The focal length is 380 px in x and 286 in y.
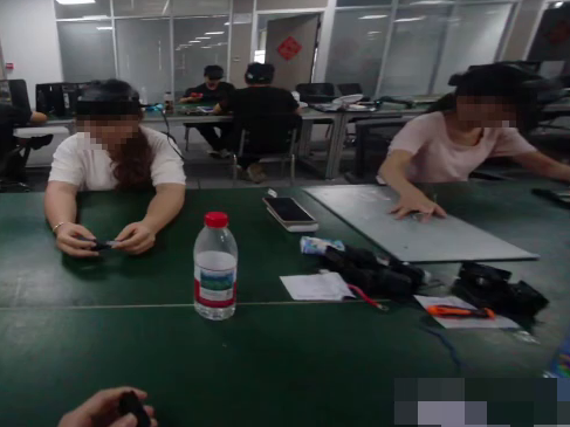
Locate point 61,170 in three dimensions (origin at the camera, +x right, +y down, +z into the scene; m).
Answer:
(-0.652, -0.156, 0.999)

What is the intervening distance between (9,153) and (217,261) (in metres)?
2.92

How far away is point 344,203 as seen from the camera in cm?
121.9

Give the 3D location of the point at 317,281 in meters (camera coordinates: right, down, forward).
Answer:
(0.045, 0.160, 0.788)

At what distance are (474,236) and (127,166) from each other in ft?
2.89

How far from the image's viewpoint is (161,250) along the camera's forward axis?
0.80m

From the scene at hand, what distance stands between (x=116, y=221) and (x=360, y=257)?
1.805 feet

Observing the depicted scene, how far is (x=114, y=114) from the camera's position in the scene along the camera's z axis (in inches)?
38.03

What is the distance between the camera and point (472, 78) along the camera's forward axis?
5.058 feet

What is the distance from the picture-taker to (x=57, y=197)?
90.8 cm

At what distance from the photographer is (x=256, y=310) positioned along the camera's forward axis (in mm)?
684

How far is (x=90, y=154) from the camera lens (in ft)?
3.38

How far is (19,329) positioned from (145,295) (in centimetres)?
22.3

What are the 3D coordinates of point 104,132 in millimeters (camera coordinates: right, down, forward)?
(-499, -304, 984)

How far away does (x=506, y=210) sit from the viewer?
51.60 inches

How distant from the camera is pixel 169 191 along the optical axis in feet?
3.34

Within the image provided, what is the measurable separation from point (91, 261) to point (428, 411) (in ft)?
1.88
